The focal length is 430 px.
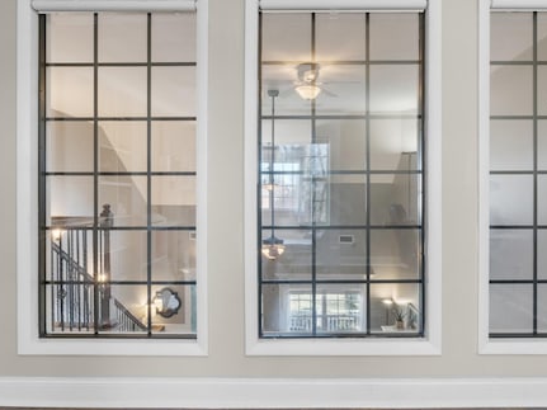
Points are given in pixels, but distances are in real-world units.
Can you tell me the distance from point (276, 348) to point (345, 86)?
58.7 inches

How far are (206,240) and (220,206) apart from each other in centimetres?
20

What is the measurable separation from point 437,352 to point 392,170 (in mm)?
1016

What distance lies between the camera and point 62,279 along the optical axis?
2507mm

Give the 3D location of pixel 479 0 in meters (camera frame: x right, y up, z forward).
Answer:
(1.10, 1.09, 2.25)

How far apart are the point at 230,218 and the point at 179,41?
1.04 m

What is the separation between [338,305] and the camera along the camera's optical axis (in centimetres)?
244

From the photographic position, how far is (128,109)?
247 centimetres

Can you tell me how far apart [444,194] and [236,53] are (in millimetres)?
1358

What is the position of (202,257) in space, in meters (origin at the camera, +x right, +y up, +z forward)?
(-0.38, -0.28, 2.36)

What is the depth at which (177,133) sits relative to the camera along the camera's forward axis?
2456mm

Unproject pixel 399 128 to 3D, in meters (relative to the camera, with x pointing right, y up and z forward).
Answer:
(0.71, 0.43, 2.39)

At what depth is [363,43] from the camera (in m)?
2.36

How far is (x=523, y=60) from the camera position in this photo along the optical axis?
92.8 inches

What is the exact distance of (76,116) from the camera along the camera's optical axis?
2.47 meters

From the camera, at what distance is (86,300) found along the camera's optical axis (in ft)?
8.23

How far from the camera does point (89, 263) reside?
251 cm

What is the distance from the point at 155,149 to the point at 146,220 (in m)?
0.41
